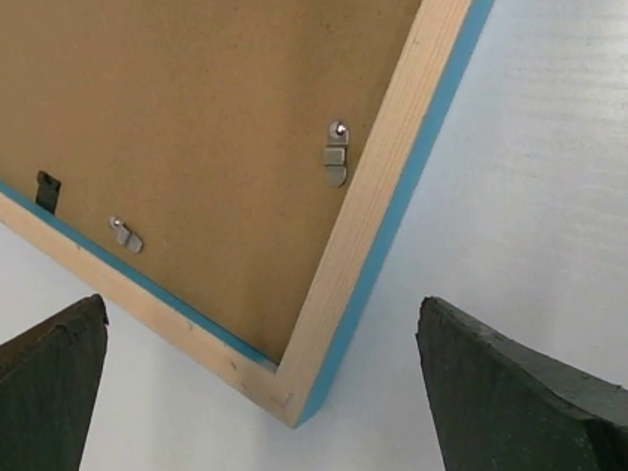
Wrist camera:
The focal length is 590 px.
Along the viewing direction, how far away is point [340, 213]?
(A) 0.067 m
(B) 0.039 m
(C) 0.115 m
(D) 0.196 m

D

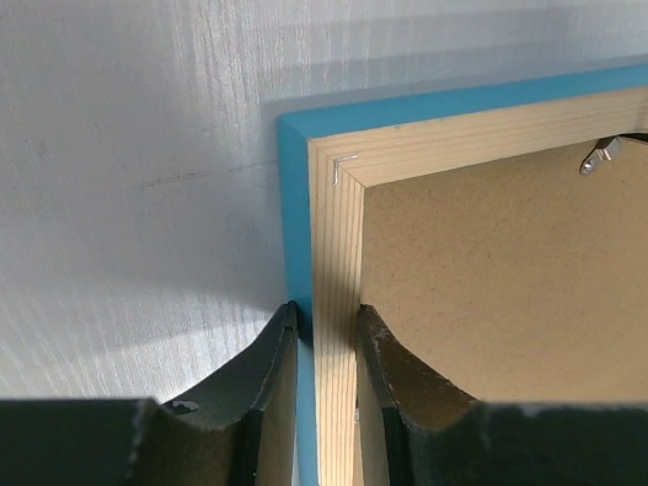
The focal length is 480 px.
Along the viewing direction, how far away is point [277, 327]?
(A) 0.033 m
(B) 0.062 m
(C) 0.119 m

C

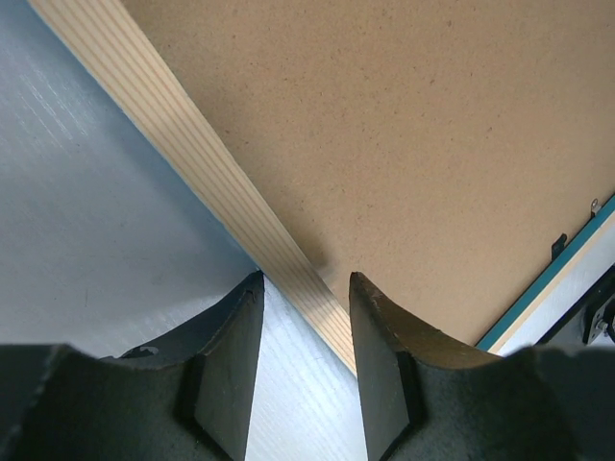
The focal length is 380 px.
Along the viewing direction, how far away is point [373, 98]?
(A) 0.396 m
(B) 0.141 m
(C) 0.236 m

B

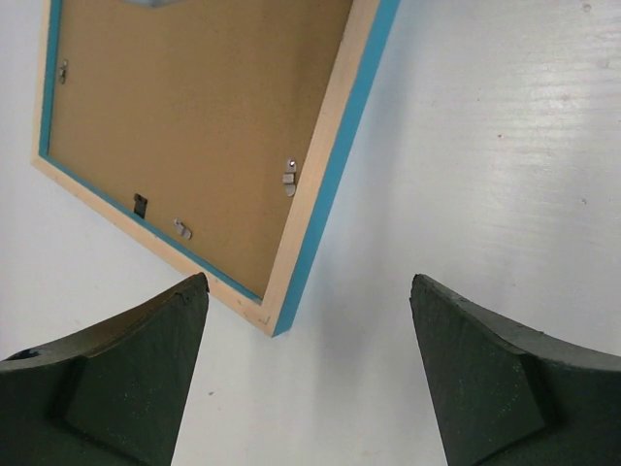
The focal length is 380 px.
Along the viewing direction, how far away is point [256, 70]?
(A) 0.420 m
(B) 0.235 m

B

